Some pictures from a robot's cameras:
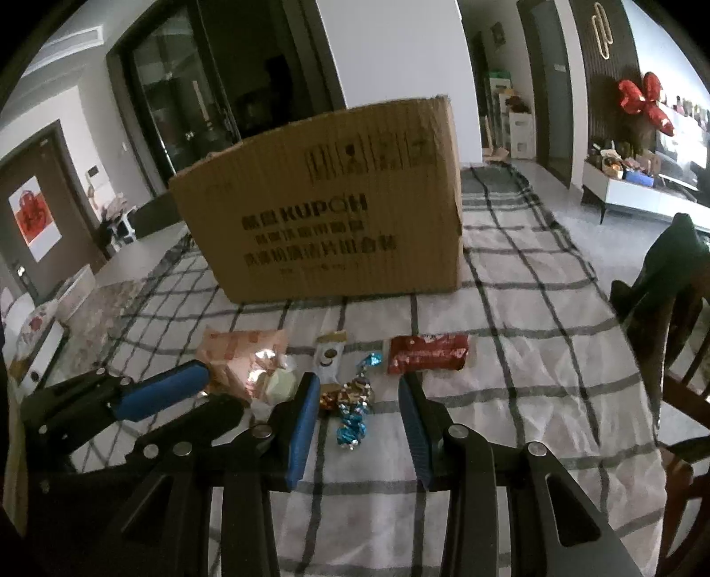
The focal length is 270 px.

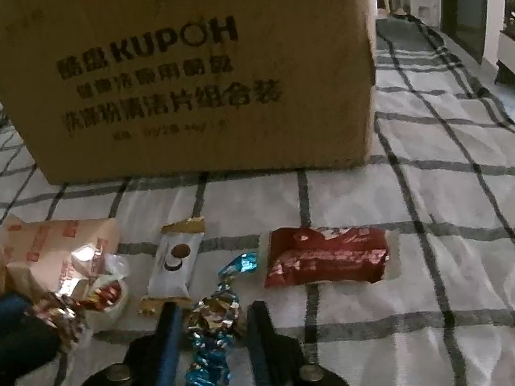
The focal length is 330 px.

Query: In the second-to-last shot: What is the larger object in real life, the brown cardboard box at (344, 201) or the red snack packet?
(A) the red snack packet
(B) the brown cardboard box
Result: B
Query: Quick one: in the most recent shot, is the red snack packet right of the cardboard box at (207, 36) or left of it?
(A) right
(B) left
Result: A
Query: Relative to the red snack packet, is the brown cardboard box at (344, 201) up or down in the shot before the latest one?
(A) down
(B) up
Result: B
